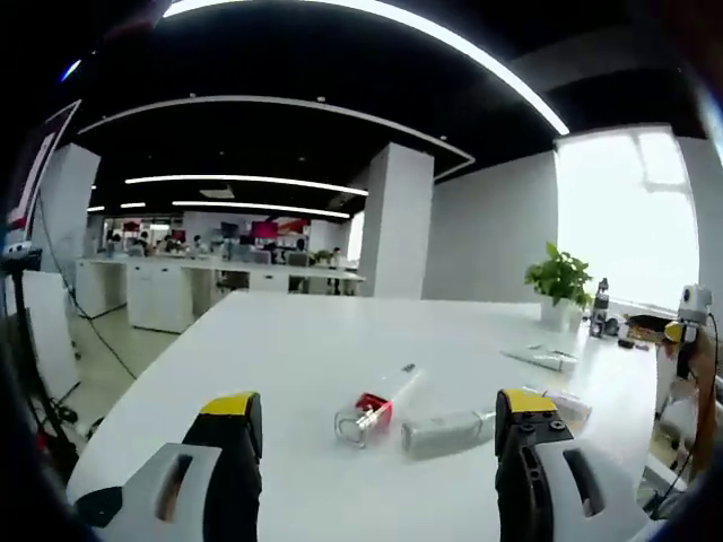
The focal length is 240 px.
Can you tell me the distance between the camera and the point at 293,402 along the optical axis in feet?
0.85

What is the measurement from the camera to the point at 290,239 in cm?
488.5

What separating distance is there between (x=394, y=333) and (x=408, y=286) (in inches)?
98.56

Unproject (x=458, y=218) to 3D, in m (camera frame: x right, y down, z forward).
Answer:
(1.344, -1.059, 3.530)

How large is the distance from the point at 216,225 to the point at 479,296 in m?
5.42

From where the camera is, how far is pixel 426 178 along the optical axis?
117.85 inches

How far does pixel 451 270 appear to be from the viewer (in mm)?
3628

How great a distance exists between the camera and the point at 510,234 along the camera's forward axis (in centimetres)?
257.8

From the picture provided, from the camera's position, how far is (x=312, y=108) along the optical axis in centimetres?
223.0

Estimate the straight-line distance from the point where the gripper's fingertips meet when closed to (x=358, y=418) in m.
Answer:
0.12

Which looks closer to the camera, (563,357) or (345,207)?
(563,357)

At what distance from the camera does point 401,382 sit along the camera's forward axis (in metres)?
0.27

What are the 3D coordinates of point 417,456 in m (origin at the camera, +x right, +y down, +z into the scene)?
(0.043, 0.166, 0.186)

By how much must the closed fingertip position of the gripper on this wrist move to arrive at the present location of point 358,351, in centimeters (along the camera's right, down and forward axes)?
(-2.6, 8.1, 34.0)

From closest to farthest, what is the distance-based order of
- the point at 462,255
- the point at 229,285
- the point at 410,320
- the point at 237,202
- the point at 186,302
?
1. the point at 410,320
2. the point at 186,302
3. the point at 229,285
4. the point at 462,255
5. the point at 237,202

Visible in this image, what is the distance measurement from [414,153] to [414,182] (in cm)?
44.8

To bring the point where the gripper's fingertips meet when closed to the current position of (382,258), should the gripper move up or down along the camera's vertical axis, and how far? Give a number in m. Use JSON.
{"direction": "up", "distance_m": 0.384}

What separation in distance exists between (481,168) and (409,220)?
1464 millimetres

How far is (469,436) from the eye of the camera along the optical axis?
20.2 cm

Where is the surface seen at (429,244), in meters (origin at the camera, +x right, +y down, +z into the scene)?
(1.024, -0.739, 4.209)

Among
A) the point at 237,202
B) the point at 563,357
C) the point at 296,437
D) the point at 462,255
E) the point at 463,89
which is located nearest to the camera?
the point at 296,437

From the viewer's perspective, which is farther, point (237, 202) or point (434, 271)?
point (237, 202)

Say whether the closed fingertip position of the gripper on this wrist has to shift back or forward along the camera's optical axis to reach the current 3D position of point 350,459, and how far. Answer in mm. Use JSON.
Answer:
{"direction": "forward", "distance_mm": 55}

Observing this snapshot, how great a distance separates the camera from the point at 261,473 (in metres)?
0.14

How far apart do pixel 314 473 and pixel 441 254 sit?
13.084 feet

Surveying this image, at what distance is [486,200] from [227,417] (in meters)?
3.55
